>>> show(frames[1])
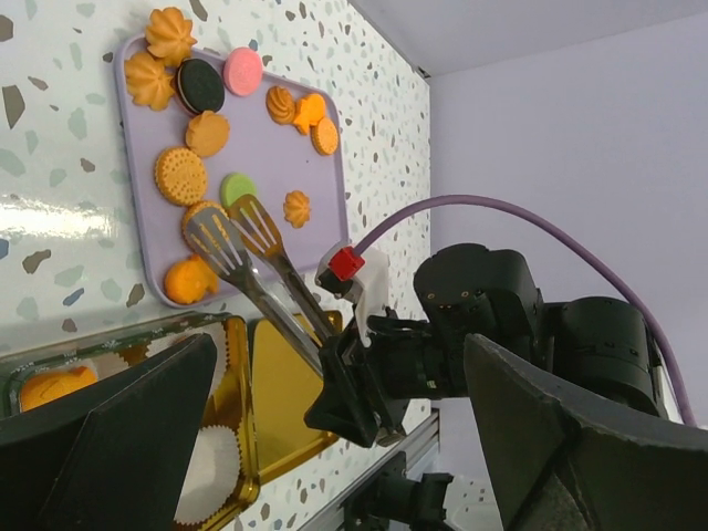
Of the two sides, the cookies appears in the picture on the left.
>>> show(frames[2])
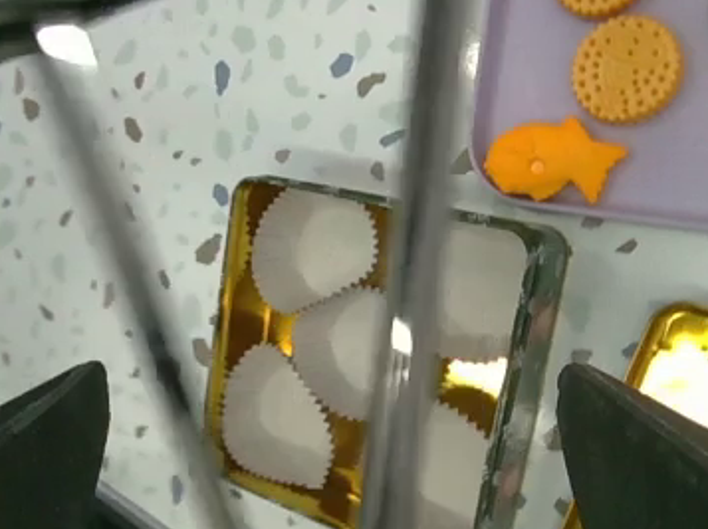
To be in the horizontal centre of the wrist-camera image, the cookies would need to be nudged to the left.
